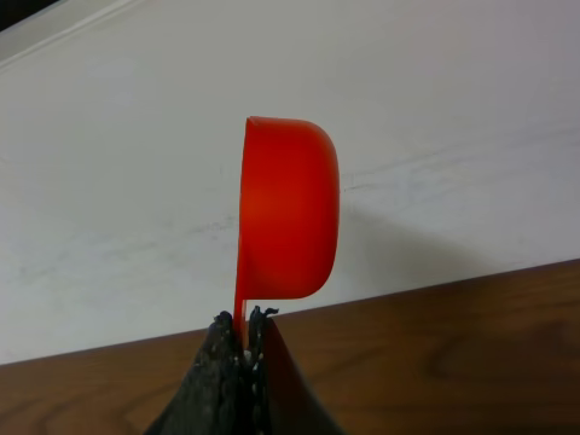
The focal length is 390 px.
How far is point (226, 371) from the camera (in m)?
0.074
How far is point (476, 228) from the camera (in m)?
0.371
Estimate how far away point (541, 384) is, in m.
0.302
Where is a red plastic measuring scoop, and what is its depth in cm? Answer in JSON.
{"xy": [289, 199], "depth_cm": 9.4}
